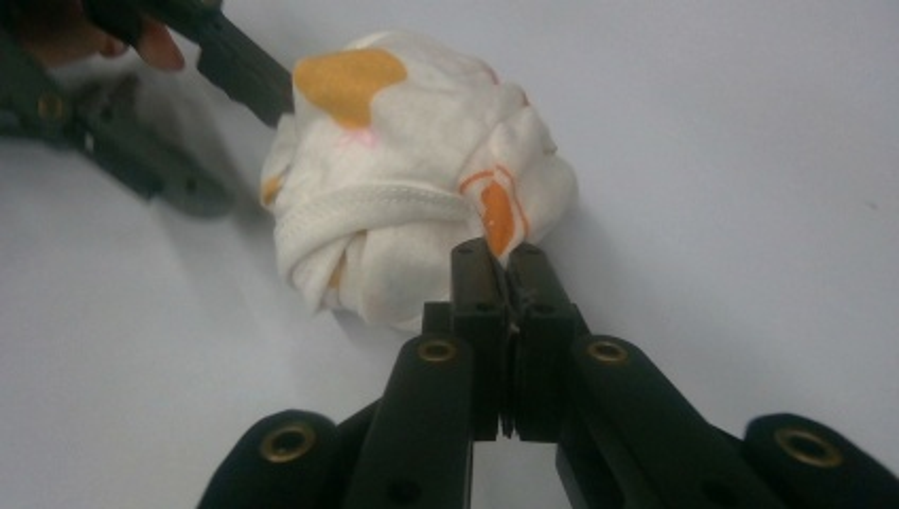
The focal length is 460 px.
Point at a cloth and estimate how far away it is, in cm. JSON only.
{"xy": [416, 166], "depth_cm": 9.6}
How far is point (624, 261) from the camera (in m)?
0.160
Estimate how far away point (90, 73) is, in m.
0.237
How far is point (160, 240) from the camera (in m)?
0.177
